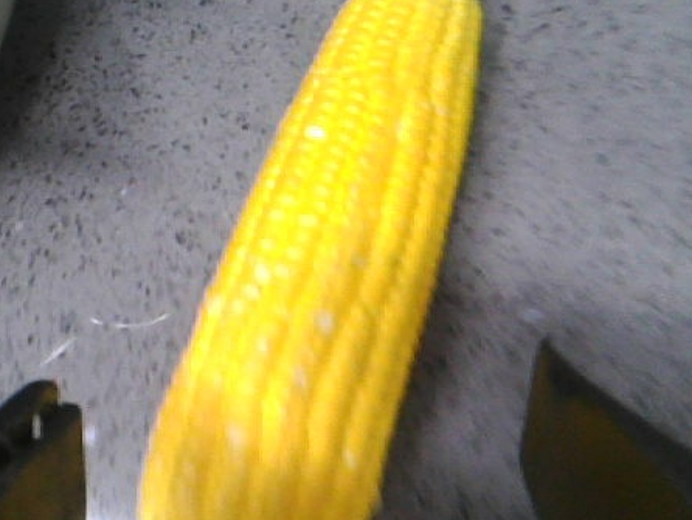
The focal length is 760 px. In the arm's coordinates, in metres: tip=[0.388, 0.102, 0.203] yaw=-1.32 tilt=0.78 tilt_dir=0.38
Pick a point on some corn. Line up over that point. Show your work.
Corn: pixel (273, 432)
Where the gripper would land: (329, 461)
Offset right in the picture ≈ -0.010 m
Offset up in the picture ≈ 0.005 m
Picture right, in the arm's axes = (cos(yaw), sin(yaw)) = (cos(-1.32), sin(-1.32)) = (0.248, -0.969)
Picture up, in the arm's axes = (-sin(yaw), cos(yaw)) = (0.969, 0.248)
Move = offset right × picture right + offset up × picture up = -0.010 × (0.248, -0.969) + 0.005 × (0.969, 0.248) = (0.002, 0.011) m
Goal = tip + move = (0.388, 0.102) + (0.002, 0.011) = (0.390, 0.113) m
Length of the move = √(0.002² + 0.011²) = 0.011 m
Already lined up (within 0.02 m)? 0.011 < 0.02, so yes
